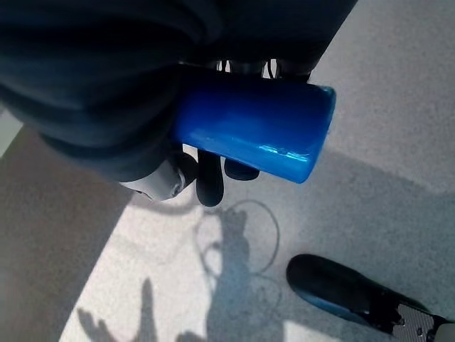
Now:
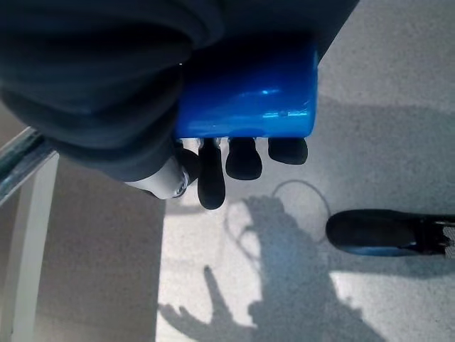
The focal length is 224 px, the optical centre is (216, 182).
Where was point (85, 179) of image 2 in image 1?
hidden
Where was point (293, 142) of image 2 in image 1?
moved
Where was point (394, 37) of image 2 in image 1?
[416, 112]
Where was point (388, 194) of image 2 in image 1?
[358, 255]
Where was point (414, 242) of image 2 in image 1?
[368, 311]
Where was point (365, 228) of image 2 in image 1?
[325, 278]
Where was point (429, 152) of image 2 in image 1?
[411, 229]
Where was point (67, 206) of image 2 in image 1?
[39, 143]
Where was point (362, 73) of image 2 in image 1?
[375, 132]
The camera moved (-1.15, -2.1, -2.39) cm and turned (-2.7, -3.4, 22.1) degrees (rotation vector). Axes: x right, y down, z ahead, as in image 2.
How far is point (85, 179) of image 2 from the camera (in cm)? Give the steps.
Same point in image 1: hidden, so can't triangulate
Estimated depth: about 55.7 cm
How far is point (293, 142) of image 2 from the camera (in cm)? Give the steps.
Same point in image 1: it moved, so can't triangulate
Estimated depth: about 13.3 cm
